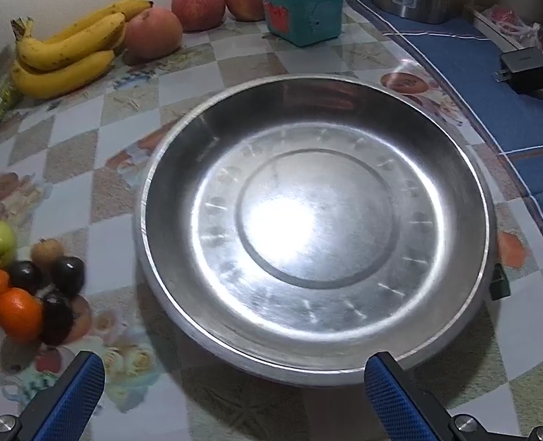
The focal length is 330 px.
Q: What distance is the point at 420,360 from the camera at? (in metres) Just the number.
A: 0.140
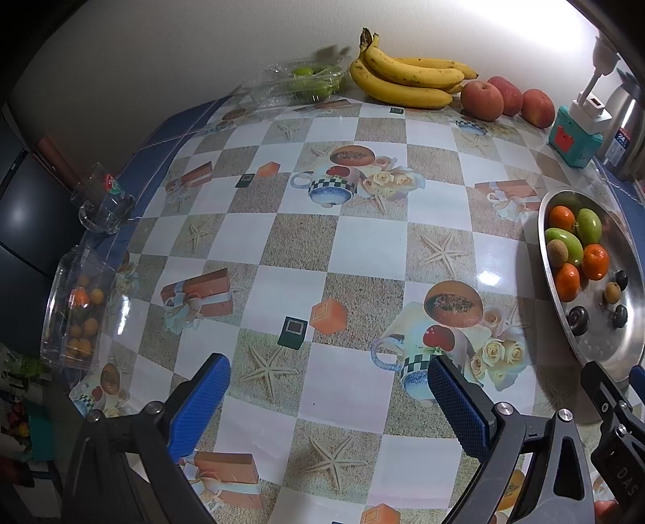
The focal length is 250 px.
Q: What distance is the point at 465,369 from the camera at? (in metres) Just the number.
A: 0.166
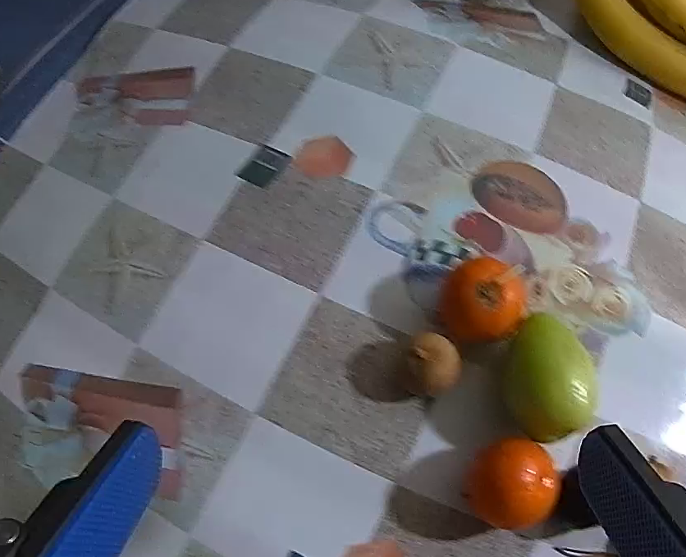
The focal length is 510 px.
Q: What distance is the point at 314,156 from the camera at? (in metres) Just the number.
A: 0.266
